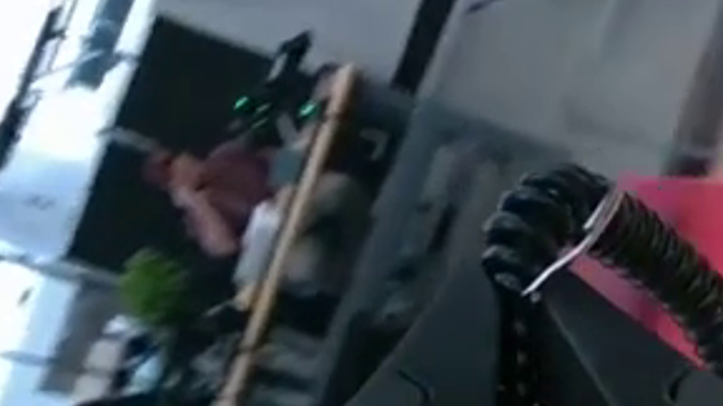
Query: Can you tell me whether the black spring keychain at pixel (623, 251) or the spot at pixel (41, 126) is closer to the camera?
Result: the black spring keychain at pixel (623, 251)
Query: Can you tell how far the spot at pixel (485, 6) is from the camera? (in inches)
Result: about 163.3in
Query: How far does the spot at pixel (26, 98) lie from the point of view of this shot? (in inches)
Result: about 147.7in
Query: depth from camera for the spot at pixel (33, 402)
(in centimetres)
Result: about 383.1cm
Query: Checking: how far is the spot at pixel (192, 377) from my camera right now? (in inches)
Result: about 120.1in
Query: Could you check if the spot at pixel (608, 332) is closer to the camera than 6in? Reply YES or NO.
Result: YES
